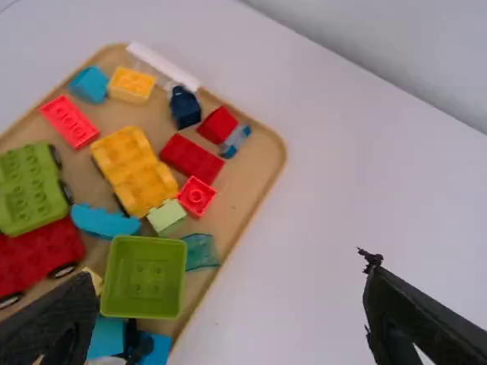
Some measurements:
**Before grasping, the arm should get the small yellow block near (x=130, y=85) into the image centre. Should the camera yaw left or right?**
left

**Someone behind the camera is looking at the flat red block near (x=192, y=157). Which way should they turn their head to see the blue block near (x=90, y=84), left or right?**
left

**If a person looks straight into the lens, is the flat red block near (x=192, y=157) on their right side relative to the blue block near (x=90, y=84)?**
no

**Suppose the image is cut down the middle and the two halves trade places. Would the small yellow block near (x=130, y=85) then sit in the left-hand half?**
no

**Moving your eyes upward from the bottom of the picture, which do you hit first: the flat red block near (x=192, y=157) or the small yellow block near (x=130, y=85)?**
the flat red block

